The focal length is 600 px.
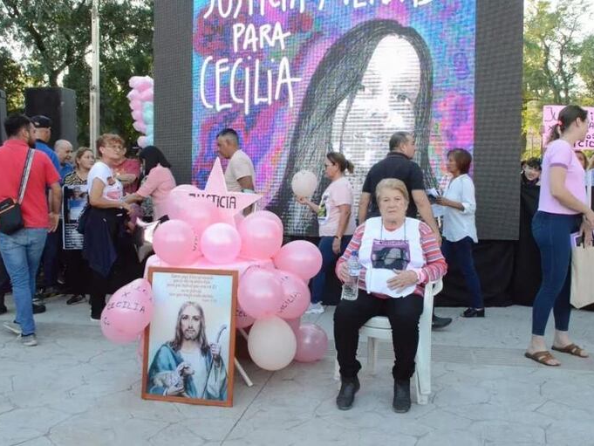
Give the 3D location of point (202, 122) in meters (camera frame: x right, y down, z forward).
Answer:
(-1.09, -1.16, 7.01)

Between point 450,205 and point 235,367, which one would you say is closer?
point 235,367

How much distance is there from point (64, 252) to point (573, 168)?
513cm

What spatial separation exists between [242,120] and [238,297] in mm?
3629

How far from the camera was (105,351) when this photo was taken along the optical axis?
4.52m

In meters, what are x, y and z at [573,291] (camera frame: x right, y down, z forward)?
(1.94, 0.48, 4.21)

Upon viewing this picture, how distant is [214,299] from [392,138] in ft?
6.92

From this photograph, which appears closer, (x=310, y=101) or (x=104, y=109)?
(x=310, y=101)

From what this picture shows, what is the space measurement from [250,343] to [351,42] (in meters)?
3.79

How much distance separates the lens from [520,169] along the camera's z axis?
19.4 feet

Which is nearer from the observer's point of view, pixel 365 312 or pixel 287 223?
pixel 365 312

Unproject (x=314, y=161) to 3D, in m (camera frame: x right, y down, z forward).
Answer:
(0.19, -0.66, 6.44)

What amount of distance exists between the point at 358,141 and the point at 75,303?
3409 mm

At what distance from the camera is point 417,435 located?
3046 mm

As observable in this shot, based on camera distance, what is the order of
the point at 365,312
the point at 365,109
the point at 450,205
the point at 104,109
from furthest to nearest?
the point at 104,109
the point at 365,109
the point at 450,205
the point at 365,312

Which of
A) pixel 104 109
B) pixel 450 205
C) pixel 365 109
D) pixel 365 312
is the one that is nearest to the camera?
pixel 365 312

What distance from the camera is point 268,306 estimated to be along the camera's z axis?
11.2 ft

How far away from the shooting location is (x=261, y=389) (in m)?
3.70

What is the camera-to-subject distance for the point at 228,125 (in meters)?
6.84

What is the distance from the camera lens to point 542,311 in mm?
4161

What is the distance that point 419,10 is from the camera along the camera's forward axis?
19.8 feet

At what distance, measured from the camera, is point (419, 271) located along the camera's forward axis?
11.2 feet

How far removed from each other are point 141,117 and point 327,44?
3237 millimetres
